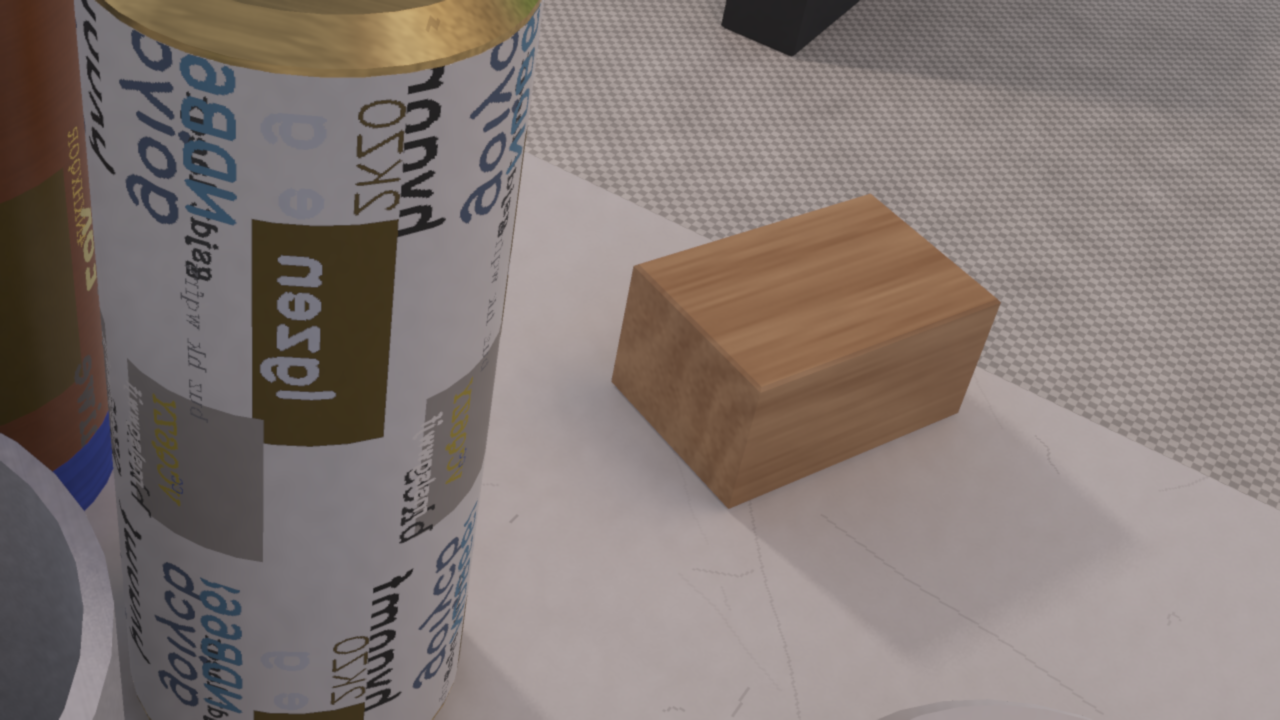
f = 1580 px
### Say which is more distant from the camera: the surface at 295,105 or the surface at 814,288.
a) the surface at 295,105
b) the surface at 814,288
b)

### What depth would a depth sensor at the camera report for the block at 799,345?
a) 515 millimetres
b) 298 millimetres
b)

### What depth does the camera see the surface at 894,315 at?
a) 309 millimetres
b) 478 millimetres
a)

### What's the distance between the block at 799,345 and the surface at 814,288?
a) 85 millimetres
b) 40 millimetres
c) 19 millimetres
c)

### Not the pixel distance, the real one: how far is the surface at 496,526 from the surface at 874,290?
a) 27 millimetres
b) 88 millimetres
c) 15 millimetres
d) 49 millimetres
b)

### Nearer to camera: the surface at 821,621, or the surface at 769,218?
a) the surface at 769,218
b) the surface at 821,621
b)

### How far is the surface at 874,290 from me, looking through this camera?
a) 655 millimetres
b) 2837 millimetres
c) 1363 millimetres
d) 315 millimetres
d)

